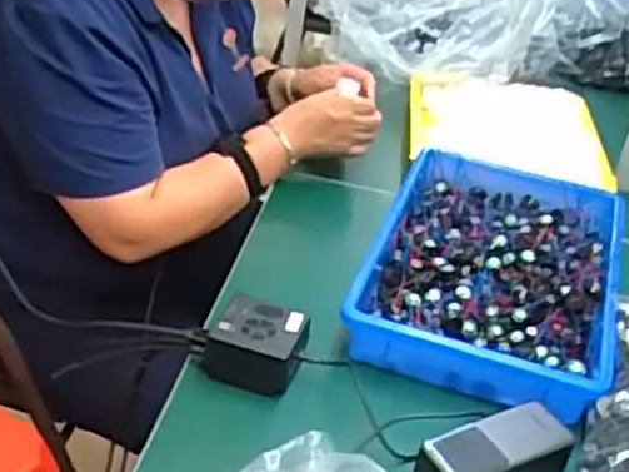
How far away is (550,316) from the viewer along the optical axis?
891 mm

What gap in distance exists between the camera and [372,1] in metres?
1.750

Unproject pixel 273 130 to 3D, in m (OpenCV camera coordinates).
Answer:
(-0.051, -0.130, 1.125)

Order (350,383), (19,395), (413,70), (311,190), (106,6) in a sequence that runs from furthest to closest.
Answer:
(413,70) > (19,395) > (311,190) > (106,6) > (350,383)

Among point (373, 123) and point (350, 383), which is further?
point (373, 123)

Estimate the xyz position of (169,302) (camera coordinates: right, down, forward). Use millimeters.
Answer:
(-179, 82, 1102)

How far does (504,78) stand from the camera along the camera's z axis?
140.4cm

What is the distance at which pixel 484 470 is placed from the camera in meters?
0.705

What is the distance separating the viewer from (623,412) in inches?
29.31

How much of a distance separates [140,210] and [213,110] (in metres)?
0.211

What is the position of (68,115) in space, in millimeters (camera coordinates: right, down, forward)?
(-267, -129, 978)

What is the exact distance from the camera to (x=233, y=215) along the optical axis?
1.088m

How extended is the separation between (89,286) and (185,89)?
0.897ft

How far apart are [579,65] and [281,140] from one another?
2.317 feet

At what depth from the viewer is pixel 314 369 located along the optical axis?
82.1 cm

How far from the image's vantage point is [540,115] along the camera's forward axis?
133.5cm

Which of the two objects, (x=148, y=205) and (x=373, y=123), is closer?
(x=148, y=205)

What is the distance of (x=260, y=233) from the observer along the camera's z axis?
1076 millimetres

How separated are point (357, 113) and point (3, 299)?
0.517m

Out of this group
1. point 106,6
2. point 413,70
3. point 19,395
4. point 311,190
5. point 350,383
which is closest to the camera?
point 350,383

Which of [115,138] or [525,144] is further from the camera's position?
[525,144]

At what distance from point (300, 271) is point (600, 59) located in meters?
0.799

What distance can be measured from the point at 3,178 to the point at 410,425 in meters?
0.623
